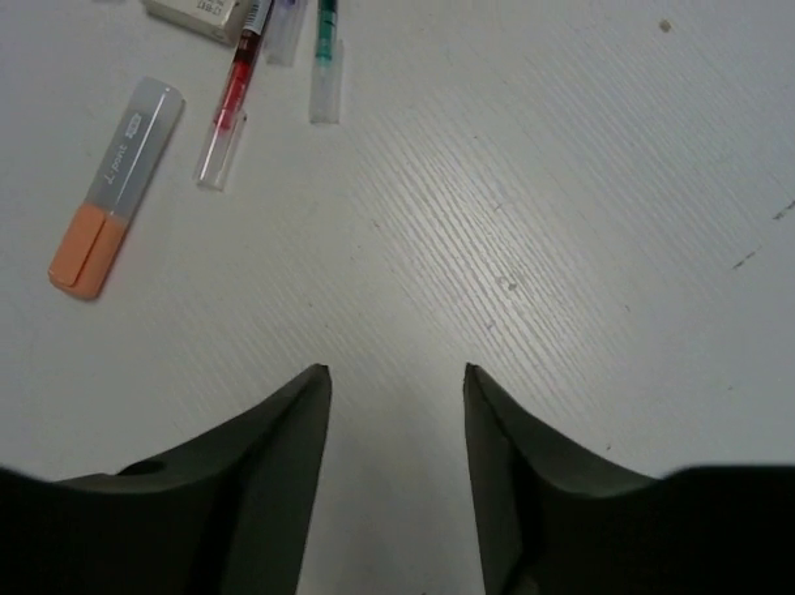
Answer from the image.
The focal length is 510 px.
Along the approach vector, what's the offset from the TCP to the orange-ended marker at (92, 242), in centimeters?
10.7
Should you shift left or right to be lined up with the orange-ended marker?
left
